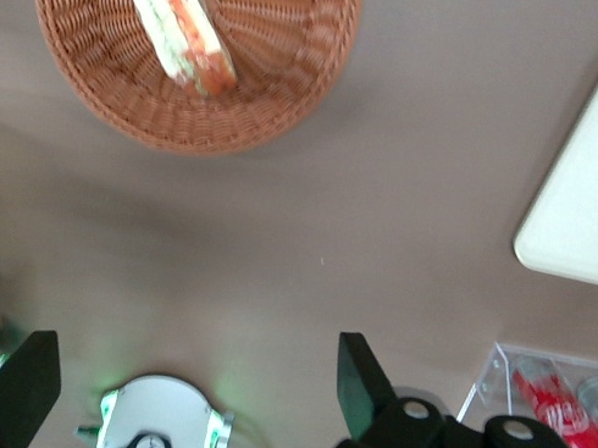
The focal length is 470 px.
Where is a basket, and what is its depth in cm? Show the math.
Location: (303, 46)
Edge pixels: (39, 21), (358, 21)
Apparent span = 358 - 39 = 319 px
Real span ≈ 29.1 cm
Distance = focal length * real span / apparent span = 470 * 29.1 / 319 = 42.9 cm
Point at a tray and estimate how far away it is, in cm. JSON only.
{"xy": [583, 217], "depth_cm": 52.7}
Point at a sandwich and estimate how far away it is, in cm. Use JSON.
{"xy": [180, 16], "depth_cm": 38.7}
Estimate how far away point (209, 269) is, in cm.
60.5
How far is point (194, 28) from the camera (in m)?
0.381
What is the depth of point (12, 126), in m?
0.545
